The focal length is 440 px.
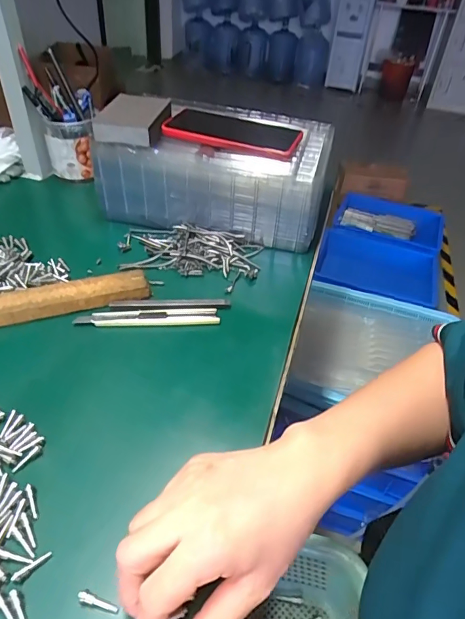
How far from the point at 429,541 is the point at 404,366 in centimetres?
16.5

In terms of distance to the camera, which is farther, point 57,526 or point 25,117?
point 25,117

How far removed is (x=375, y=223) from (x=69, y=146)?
135.1 centimetres

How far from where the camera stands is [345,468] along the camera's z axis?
0.902ft

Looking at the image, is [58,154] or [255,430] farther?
[58,154]

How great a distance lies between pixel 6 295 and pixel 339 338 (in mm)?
577

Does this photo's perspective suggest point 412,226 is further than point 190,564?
Yes

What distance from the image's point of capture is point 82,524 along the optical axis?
0.960ft

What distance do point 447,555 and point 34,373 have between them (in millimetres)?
331

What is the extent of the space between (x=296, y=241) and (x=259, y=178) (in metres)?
0.091

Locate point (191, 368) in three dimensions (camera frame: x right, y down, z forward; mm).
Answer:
(-38, 54, 405)

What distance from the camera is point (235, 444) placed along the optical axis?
35.0cm

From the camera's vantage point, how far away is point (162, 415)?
1.195 feet

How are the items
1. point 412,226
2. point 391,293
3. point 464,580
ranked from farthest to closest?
point 412,226
point 391,293
point 464,580

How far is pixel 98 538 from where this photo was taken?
28.7 centimetres

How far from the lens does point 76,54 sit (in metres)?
1.813

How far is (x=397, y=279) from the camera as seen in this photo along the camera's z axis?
139.9 centimetres

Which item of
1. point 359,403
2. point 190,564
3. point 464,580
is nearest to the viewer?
point 464,580

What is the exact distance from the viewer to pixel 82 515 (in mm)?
297

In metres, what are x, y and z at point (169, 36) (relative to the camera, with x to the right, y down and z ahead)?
(-0.333, -1.438, 2.309)

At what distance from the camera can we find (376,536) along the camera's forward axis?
41.2 centimetres

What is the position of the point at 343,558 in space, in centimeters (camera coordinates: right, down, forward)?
(9.4, 21.0, 36.9)

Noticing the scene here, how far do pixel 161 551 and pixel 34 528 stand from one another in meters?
0.108
